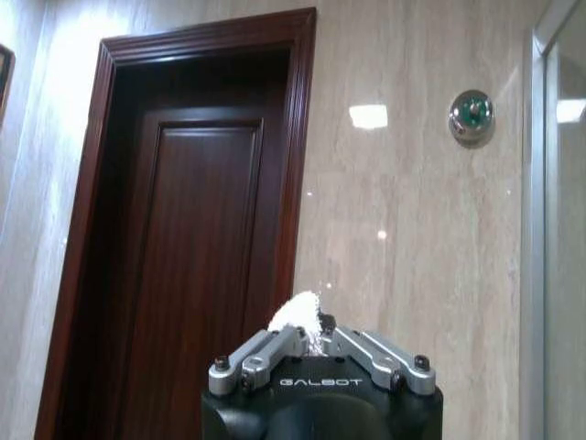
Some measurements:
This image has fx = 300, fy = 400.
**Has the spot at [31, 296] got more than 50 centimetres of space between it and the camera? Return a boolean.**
true

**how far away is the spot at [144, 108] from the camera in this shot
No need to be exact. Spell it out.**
one hundred thirteen centimetres

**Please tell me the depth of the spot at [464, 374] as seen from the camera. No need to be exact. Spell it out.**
sixty-two centimetres

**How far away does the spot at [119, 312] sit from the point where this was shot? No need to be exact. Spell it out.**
one hundred seven centimetres

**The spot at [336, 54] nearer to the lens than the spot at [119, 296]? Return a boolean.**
true

